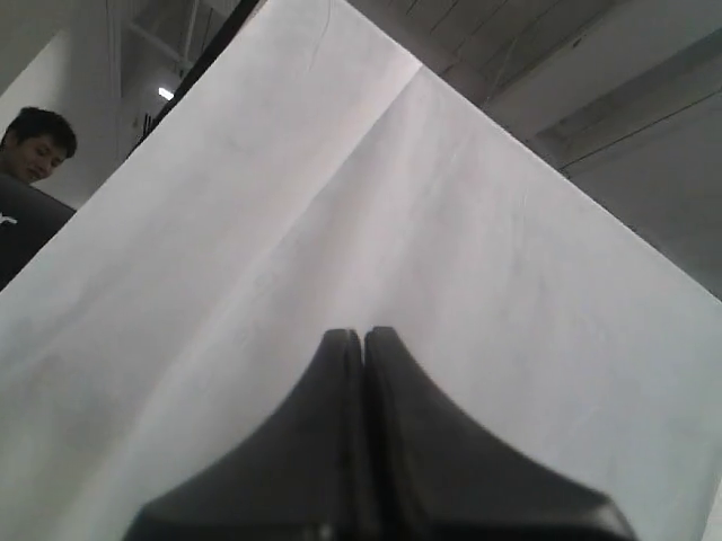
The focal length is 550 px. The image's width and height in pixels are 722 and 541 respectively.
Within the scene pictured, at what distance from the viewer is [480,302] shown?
2.314 feet

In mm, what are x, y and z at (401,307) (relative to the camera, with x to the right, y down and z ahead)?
(52, 76, 683)

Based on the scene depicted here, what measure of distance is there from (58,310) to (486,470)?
0.625 meters

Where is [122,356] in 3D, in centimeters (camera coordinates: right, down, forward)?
(-25.5, 12.0, 60.3)

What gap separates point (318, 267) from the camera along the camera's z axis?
0.678 metres

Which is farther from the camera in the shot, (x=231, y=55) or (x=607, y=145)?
(x=607, y=145)

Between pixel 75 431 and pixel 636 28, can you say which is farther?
pixel 636 28

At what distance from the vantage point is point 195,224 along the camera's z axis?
25.59 inches

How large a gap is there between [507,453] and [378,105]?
0.665 metres

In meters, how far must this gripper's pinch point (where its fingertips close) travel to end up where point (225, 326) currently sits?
0.555

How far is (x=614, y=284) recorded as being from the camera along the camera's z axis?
75.7 centimetres

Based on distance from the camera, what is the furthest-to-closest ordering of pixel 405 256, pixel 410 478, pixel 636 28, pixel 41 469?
pixel 636 28 > pixel 405 256 > pixel 41 469 > pixel 410 478

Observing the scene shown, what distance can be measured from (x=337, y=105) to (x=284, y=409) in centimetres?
65.1

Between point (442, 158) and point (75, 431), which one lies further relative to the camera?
point (442, 158)

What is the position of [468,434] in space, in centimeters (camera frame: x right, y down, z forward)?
(1.4, 2.5, 7.3)

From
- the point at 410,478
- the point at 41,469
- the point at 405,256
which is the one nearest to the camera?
the point at 410,478

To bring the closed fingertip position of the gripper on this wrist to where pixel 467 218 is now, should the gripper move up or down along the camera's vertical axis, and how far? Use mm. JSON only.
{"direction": "up", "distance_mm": 67}

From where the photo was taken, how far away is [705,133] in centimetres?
327.2

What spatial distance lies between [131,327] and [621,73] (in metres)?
3.323

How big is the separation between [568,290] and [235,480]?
73.5cm

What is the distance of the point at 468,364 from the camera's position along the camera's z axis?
70.4 cm

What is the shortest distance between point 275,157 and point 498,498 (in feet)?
2.130

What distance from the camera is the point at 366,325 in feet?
2.201

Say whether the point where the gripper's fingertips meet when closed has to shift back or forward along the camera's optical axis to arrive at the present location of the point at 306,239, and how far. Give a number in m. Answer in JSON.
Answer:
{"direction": "forward", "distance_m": 0.550}

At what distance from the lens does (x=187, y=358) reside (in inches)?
24.80

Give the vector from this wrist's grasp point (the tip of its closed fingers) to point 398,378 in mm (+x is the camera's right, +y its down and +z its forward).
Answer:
(5, -10, -29)

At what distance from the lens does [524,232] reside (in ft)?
2.385
